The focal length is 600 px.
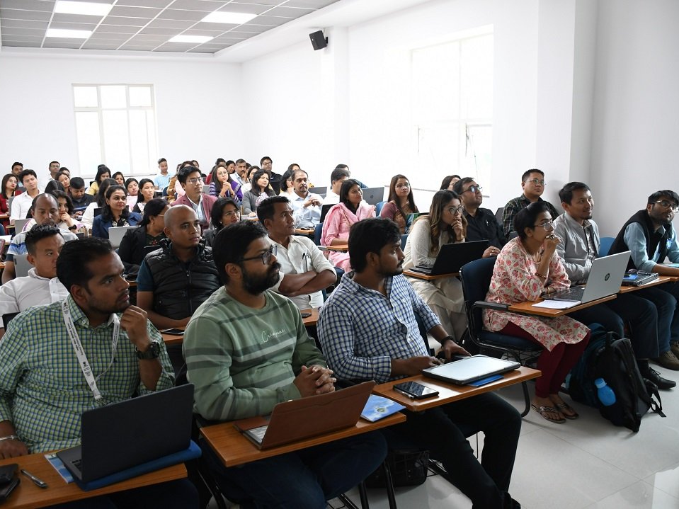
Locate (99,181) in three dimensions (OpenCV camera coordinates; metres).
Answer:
(-3.91, -1.19, 9.73)

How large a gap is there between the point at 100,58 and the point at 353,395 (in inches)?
494

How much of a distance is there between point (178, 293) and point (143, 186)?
4.46 meters

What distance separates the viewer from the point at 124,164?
13.2 m

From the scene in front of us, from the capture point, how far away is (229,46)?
1186 centimetres

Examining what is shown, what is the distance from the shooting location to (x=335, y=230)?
5500 millimetres

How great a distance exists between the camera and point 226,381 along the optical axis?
1911 mm

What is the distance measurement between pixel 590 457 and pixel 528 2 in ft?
15.9

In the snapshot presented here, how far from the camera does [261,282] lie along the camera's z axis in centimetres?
212

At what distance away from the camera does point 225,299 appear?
2084 mm

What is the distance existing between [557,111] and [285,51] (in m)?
7.12

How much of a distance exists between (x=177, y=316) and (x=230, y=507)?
100 centimetres

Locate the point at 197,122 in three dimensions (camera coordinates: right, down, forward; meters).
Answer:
(-3.21, -2.98, 13.53)

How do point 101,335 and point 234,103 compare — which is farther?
point 234,103

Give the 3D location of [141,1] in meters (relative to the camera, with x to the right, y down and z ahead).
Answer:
(-2.57, -3.29, 7.74)

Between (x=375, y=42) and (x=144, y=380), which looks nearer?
(x=144, y=380)

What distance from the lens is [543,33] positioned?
218 inches

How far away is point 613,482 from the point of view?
2.74 meters

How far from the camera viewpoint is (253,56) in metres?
12.8

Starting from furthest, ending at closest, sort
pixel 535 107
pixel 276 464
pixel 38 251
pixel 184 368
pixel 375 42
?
pixel 375 42, pixel 535 107, pixel 38 251, pixel 184 368, pixel 276 464

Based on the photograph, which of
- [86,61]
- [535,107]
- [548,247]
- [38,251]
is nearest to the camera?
[38,251]

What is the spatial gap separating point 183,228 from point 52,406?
1.42 meters

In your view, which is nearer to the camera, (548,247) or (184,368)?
(184,368)
